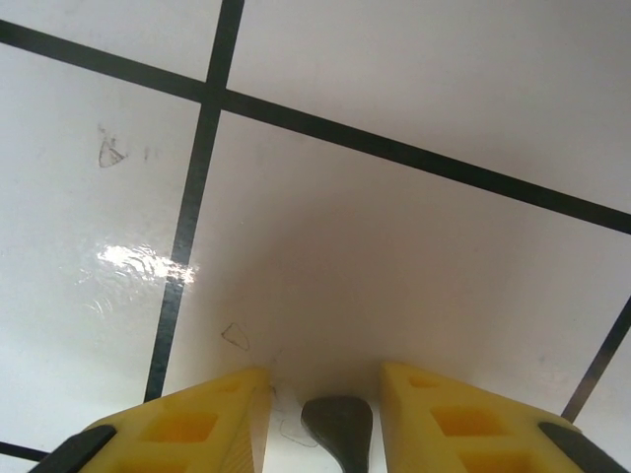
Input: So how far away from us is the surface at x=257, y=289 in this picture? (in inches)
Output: The camera is 3.4 inches from the surface at x=257, y=289.
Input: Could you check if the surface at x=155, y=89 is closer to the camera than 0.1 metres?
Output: yes
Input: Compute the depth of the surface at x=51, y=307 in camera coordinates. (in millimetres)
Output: Its depth is about 88 millimetres.
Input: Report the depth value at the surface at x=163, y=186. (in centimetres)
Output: Depth: 8.0 centimetres.
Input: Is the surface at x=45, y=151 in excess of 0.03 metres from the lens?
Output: yes
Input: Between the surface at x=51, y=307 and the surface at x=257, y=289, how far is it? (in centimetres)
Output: The distance is about 4.8 centimetres.
